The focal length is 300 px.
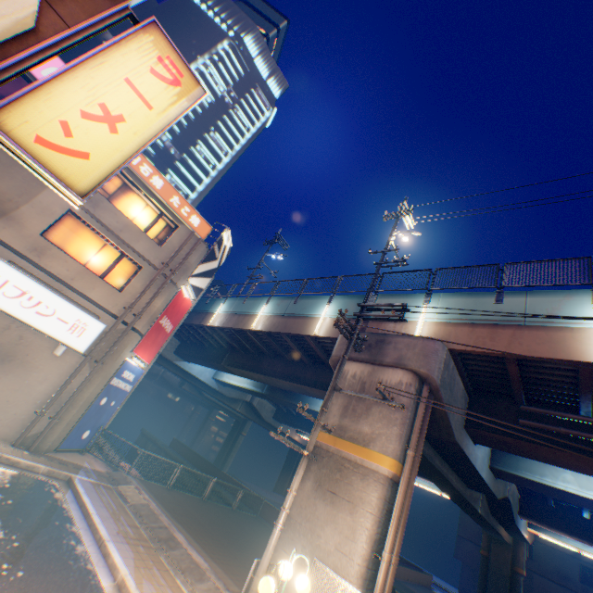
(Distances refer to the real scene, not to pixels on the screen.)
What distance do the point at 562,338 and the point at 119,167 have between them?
1198cm

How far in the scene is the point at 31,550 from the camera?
259 inches

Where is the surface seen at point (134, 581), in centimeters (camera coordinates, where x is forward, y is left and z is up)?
(698, 380, -670)

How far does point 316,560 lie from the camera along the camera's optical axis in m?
6.70

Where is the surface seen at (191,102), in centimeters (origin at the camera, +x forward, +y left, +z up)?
(566, 201, 371)

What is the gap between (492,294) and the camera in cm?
1091

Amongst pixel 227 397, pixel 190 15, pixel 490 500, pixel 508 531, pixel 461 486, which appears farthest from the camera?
pixel 190 15

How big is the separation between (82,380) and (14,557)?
763cm

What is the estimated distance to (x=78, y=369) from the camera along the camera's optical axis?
12.4 metres

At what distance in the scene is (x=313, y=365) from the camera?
60.1ft

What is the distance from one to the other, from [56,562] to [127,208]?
13407 millimetres

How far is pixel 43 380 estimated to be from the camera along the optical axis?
11828mm

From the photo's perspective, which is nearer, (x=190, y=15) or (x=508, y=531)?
(x=508, y=531)

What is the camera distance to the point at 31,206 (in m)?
11.6

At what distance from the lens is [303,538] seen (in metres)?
8.68

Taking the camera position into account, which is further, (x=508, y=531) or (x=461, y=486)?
(x=508, y=531)

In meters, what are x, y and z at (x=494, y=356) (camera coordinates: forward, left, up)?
(10.41, -6.95, -2.10)

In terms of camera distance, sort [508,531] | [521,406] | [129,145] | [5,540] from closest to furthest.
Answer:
[129,145] → [5,540] → [521,406] → [508,531]

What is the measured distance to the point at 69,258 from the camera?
1252cm

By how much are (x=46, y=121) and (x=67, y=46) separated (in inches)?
50.4

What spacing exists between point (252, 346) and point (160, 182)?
1210cm

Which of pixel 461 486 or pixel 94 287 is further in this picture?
pixel 461 486

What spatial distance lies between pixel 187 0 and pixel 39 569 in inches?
2628
